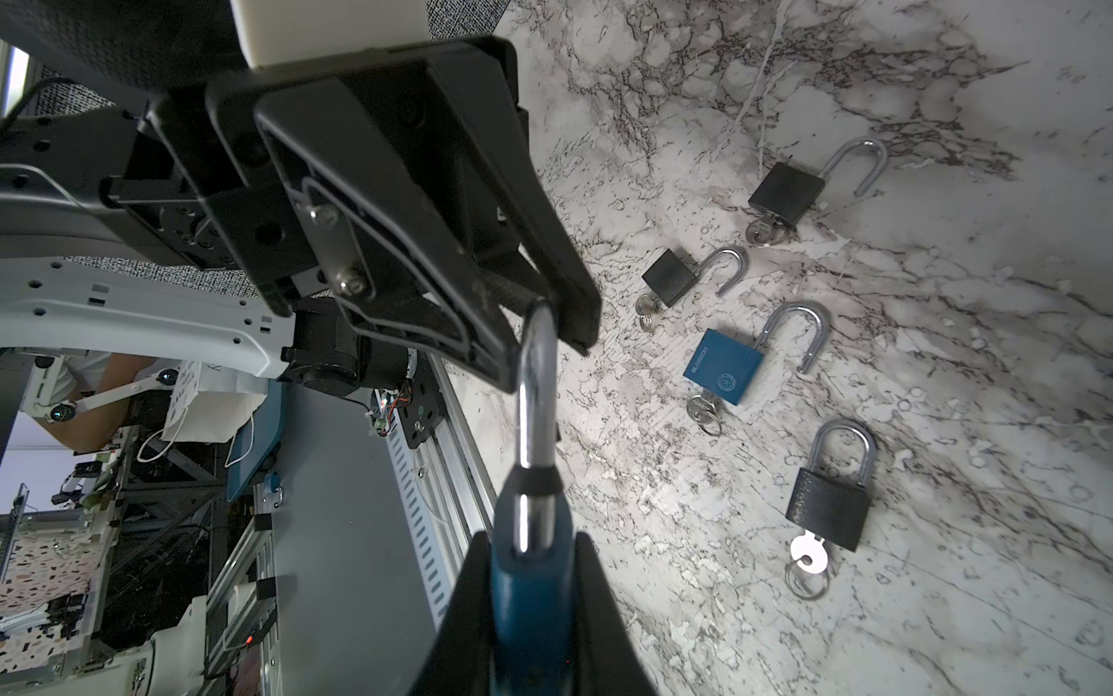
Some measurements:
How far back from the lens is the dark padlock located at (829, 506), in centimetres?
Approximately 20.2 cm
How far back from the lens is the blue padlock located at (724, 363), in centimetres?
Approximately 24.7 cm
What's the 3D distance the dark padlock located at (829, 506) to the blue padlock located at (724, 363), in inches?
Approximately 3.4 in
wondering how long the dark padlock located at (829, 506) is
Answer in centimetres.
Approximately 6.0 cm
